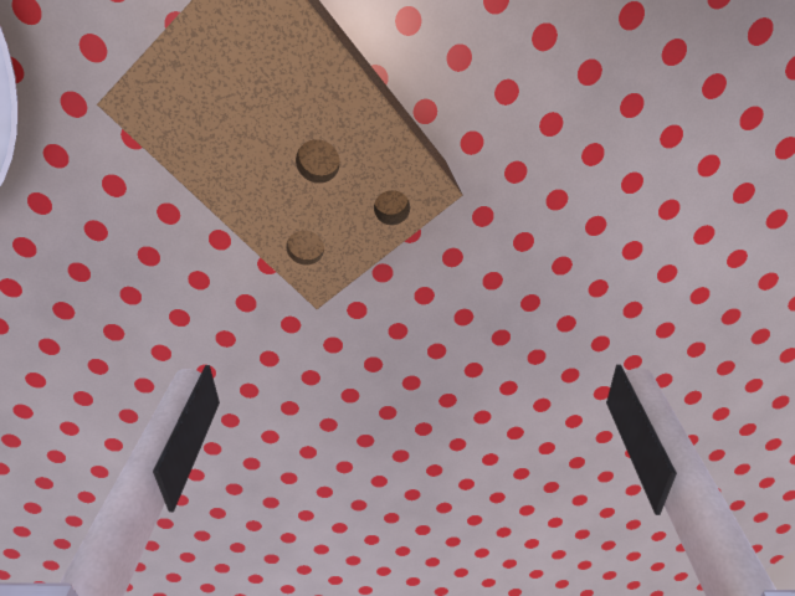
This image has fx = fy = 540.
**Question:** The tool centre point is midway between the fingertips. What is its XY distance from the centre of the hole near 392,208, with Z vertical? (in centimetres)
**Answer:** 3.2 cm

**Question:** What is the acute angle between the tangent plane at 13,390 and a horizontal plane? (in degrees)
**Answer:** 0°

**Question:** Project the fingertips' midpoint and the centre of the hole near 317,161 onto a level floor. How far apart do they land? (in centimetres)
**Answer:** 5.3 cm

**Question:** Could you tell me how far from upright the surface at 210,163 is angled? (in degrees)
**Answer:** 90°

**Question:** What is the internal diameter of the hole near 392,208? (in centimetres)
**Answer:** 1.2 cm

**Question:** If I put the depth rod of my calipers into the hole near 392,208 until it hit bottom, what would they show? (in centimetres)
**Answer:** 1.0 cm

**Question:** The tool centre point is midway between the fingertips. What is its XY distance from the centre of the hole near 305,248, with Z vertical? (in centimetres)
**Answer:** 3.6 cm

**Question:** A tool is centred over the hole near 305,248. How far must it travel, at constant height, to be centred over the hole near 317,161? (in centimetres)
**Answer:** 2.9 cm

